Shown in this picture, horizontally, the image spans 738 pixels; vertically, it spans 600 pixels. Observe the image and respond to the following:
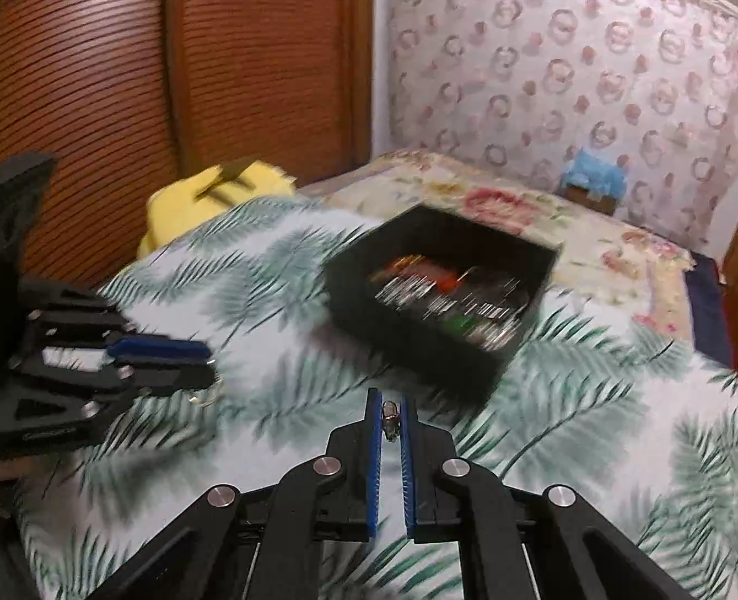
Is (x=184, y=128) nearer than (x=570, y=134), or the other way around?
(x=184, y=128)

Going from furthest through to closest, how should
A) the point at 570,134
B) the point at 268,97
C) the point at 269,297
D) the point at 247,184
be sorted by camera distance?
1. the point at 570,134
2. the point at 268,97
3. the point at 247,184
4. the point at 269,297

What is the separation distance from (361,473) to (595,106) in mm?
2095

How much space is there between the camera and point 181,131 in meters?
0.730

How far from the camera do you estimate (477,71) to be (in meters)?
1.617

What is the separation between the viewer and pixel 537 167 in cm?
174.7

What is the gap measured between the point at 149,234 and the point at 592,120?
6.755 ft

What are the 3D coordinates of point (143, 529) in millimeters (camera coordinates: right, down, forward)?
(-136, 130, 131)

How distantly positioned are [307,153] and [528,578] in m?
1.308

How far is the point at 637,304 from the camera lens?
67.0 centimetres

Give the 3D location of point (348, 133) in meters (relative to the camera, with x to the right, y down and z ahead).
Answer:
(-0.095, -0.695, 1.296)

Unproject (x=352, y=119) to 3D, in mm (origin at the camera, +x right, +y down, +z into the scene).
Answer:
(-79, -756, 1280)

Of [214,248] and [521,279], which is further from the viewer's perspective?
[214,248]

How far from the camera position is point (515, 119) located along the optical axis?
1665 mm

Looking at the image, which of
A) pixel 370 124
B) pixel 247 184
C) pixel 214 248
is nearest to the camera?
pixel 214 248

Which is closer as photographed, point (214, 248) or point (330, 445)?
point (330, 445)

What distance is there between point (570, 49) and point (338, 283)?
6.641 feet

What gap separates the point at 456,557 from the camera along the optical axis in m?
0.126

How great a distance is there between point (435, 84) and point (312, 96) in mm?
1154

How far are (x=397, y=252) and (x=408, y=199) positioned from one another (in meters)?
0.868

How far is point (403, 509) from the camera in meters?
0.149

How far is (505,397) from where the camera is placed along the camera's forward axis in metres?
0.197

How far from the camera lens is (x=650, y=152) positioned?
1.253 meters
